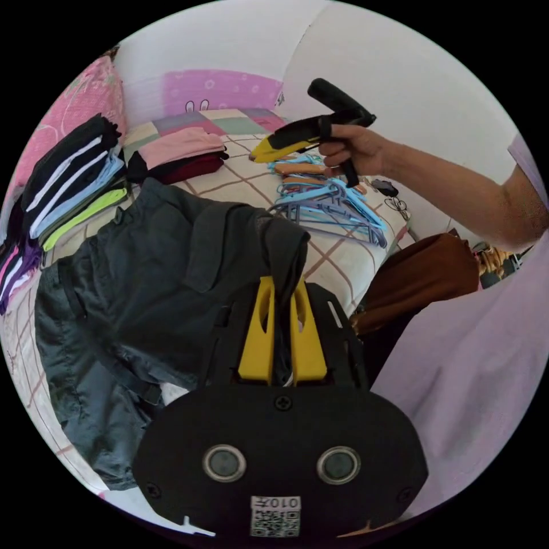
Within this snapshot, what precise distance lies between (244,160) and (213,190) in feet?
0.971

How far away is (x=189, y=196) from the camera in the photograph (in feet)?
1.204

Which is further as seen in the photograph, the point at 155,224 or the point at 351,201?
the point at 351,201

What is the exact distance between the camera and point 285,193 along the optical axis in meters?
0.548

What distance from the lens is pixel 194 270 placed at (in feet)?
0.970

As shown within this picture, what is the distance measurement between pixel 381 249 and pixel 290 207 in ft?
1.528

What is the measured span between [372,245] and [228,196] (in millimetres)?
608

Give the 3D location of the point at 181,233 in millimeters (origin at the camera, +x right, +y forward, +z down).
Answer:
(-222, 327, -109)

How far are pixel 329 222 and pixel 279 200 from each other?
199 mm

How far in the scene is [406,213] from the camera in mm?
994

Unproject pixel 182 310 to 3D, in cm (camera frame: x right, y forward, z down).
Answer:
(-18.4, 28.0, 6.0)

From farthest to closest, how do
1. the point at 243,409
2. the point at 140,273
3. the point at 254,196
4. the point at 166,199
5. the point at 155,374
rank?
the point at 254,196
the point at 166,199
the point at 140,273
the point at 155,374
the point at 243,409

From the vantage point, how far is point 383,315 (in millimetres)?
797

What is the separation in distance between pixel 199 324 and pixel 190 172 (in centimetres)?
53.4

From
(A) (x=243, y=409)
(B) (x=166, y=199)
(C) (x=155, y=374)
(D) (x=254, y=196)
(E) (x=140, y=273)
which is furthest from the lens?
(D) (x=254, y=196)

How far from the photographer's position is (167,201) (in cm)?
33.8

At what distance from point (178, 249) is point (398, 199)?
5.155ft

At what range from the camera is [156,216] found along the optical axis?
0.320 metres

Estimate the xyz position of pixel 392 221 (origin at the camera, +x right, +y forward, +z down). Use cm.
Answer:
(76.0, 84.8, -38.3)

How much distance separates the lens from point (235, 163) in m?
0.599

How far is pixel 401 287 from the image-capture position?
0.769 metres

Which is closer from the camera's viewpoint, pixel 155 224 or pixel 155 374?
pixel 155 374
